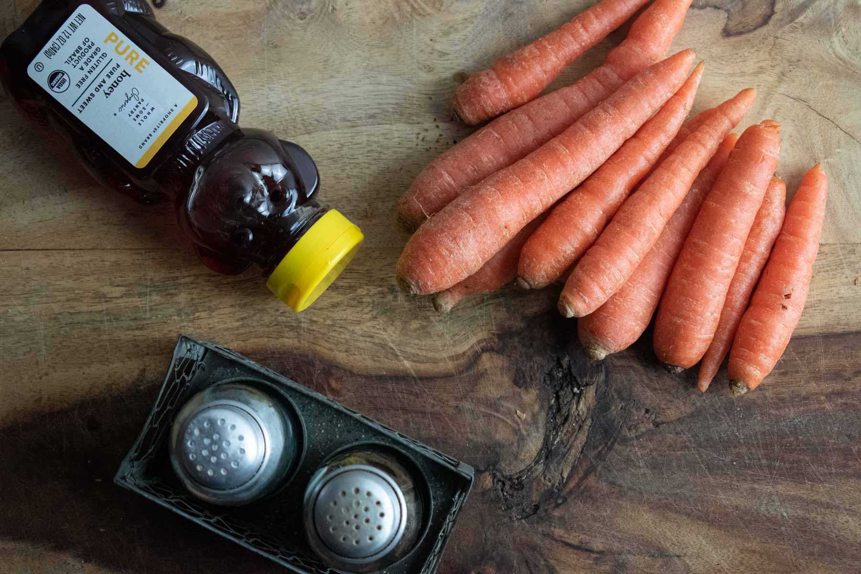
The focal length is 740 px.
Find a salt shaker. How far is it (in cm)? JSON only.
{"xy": [232, 444], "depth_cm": 24.2}
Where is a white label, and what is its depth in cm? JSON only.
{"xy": [111, 85], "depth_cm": 27.2}
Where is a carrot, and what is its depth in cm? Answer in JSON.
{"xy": [532, 184], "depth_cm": 29.8}
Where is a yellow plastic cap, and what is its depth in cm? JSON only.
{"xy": [315, 261], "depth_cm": 27.3}
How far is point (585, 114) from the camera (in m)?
0.31
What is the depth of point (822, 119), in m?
0.33
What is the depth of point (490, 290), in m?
0.31
